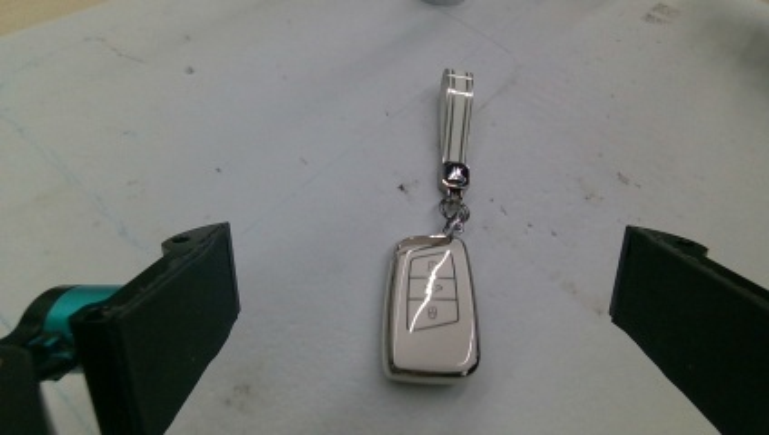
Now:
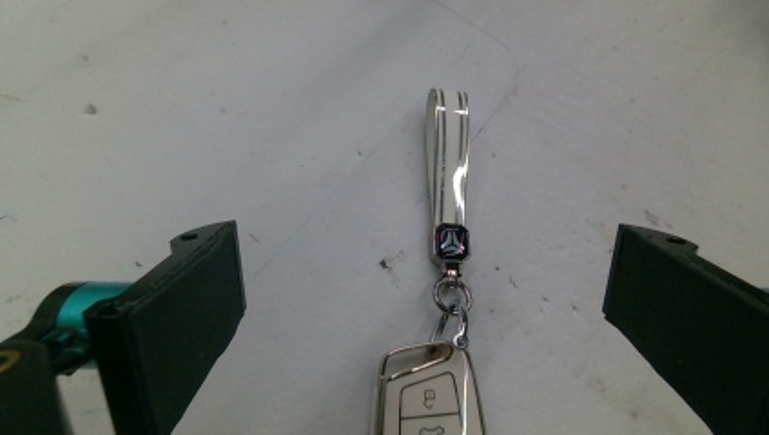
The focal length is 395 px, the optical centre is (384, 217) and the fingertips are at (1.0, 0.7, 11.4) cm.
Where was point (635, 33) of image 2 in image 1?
[618, 49]
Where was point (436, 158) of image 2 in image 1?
[446, 116]
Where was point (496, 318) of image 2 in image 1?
[488, 233]
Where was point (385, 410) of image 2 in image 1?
[398, 270]
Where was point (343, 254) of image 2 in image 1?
[371, 178]
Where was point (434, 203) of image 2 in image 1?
[443, 151]
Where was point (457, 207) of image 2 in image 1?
[461, 153]
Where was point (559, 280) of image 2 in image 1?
[542, 213]
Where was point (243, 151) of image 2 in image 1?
[297, 105]
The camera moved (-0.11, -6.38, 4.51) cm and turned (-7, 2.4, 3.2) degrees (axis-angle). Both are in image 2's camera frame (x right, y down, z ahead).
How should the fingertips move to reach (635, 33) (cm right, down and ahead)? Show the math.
Match in image 1: (618, 49)
Lens distortion: small
Corrected for the turn = (618, 49) rotated by (7, -2.4, -3.2) degrees = (599, -20)
Disparity in y = -20 − 33 = -53 px
Pixels from centre = -20 − 217 = -237 px
Depth = (focal length × move down − pixels from centre × move ahead) / disparity = (395 × (-6.38) − (-237) × 4.51) / (-53) = (-2520.1 − (-1068.87)) / (-53) = -1451.23 / (-53) = 27.4 cm
Right of the camera ≈ 17.6 cm
Down from the camera ≈ -12.9 cm
Offset = (right, down, depth) − fingertips = (17.6, -12.9, 27.4) − (1.0, 0.7, 11.4) = (16.6, -13.6, 16.0) cm
If I closed now, would that point be between the fingertips? no
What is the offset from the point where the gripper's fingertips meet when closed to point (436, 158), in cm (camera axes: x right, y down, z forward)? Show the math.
Match in image 1: (446, 116)
Lens distortion: small
Corrected for the turn = (446, 116) rotated by (7, -2.4, -3.2) degrees = (424, 60)
Disparity in y = 60 − 158 = -98 px
Pixels from centre = 60 − 217 = -157 px
Depth = (focal length × move down − pixels from centre × move ahead) / disparity = (395 × (-6.38) − (-157) × 4.51) / (-98) = (-2520.1 − (-708.07)) / (-98) = -1812.03 / (-98) = 18.5 cm
Right of the camera = (x − centre x) × depth / focal length = (436 − 384) × 18.5 / 395 = 2.4 cm
Down from the camera = (y − centre y) × depth / focal length = (158 − 217) × 18.5 / 395 = -2.8 cm
Offset = (right, down, depth) − fingertips = (2.4, -2.8, 18.5) − (1.0, 0.7, 11.4) = (1.4, -3.5, 7.1) cm
If I closed now, would that point be between the fingertips? no
